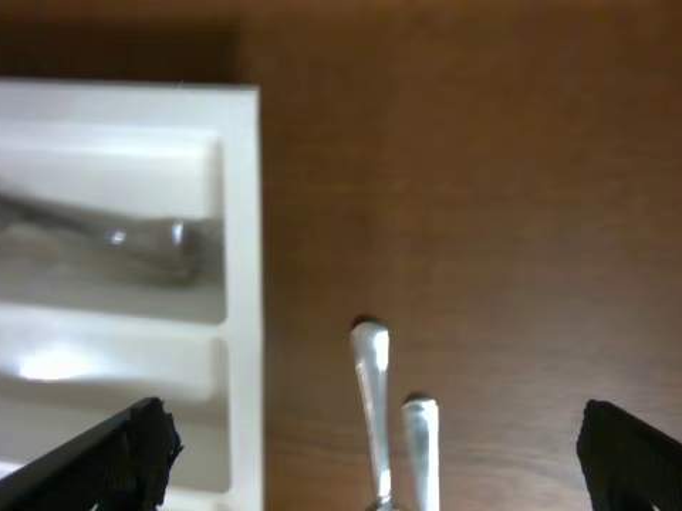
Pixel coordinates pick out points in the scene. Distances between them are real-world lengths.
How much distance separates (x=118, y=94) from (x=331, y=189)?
0.375ft

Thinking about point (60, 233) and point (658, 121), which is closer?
point (658, 121)

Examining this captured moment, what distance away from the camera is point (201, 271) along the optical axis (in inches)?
11.35

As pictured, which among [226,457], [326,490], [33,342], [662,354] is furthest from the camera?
[33,342]

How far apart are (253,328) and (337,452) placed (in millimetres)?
117

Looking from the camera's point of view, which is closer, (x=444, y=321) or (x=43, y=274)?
(x=444, y=321)

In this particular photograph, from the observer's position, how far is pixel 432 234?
0.844 ft

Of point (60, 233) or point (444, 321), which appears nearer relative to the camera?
point (444, 321)

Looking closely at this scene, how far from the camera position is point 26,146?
29.4 cm

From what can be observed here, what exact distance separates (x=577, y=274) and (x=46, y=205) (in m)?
0.322

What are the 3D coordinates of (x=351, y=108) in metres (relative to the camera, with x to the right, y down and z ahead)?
(0.006, -0.080, 0.251)

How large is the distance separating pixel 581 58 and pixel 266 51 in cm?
16.5

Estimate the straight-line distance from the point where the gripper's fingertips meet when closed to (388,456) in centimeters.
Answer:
22.1

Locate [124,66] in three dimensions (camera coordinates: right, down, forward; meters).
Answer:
(-0.124, -0.109, 0.272)

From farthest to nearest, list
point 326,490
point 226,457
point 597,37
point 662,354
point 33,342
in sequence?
point 33,342
point 326,490
point 226,457
point 662,354
point 597,37

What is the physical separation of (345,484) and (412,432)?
6.1 centimetres

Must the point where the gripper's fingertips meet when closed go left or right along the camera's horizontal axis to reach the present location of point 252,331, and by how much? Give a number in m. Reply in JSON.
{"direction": "left", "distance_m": 0.051}

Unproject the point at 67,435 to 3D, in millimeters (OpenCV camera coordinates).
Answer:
(-180, 119, 315)

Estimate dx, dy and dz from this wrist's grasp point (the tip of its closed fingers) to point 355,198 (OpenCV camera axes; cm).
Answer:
(0.3, -6.7, 16.7)

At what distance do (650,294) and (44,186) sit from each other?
36.3 cm

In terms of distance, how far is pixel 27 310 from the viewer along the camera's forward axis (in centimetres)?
27.5

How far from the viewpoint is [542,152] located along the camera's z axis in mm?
236

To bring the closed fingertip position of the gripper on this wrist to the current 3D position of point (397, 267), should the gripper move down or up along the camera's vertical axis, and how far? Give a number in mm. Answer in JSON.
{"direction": "up", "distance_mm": 27}

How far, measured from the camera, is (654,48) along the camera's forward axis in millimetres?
215

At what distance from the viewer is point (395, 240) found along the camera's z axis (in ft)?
0.860

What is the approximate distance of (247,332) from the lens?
24.0 cm

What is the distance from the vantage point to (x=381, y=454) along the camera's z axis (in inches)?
11.56
